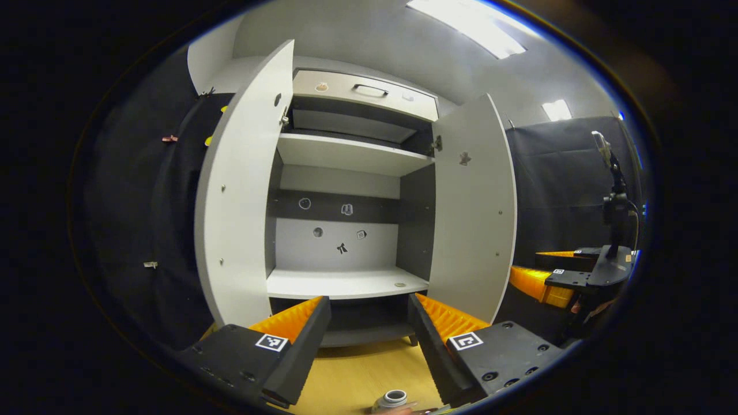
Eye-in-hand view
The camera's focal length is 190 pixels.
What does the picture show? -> A fisheye view past black and orange gripper fingers shows a white and grey cabinet with both doors open and nearly empty shelves.
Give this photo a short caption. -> Robot gripper facing an open cabinet
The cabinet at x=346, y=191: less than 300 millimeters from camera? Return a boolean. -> False
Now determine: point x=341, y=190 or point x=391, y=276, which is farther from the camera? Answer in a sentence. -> Of point x=341, y=190 and point x=391, y=276, the more remote from the camera is point x=341, y=190.
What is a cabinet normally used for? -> Storing things
